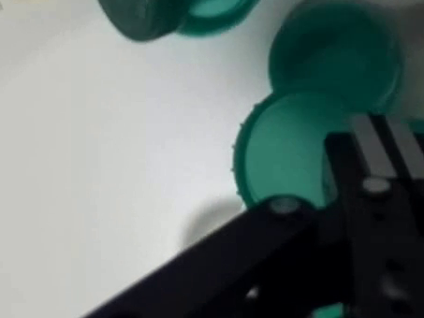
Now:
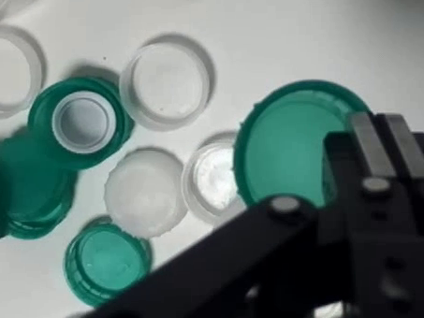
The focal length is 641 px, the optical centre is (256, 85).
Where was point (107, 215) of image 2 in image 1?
out of view
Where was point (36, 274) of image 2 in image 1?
[213, 101]
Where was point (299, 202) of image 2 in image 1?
on the gripper
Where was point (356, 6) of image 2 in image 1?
out of view
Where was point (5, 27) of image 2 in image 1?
out of view
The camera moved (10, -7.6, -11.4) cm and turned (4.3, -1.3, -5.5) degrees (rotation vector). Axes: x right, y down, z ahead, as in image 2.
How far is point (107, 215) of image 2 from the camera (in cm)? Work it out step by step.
Same point in image 1: out of view, so can't triangulate
Depth ≈ 31.1 cm
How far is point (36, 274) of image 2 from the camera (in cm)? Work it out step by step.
Same point in image 1: (213, 101)
Lens distortion: small
Corrected for the turn = (213, 101) rotated by (-4.3, 1.3, 5.5) degrees = (224, 146)
Parallax in x = 224 − 36 = 188 px
Pixels from centre = 224 − 256 = -32 px
Depth = (focal length × move right − pixels from centre × move ahead) ÷ parallax = (641 × 10 − (-32) × (-11.4)) ÷ 188 = (6410 − 364.8) ÷ 188 = 6045.2 ÷ 188 = 32.2 cm
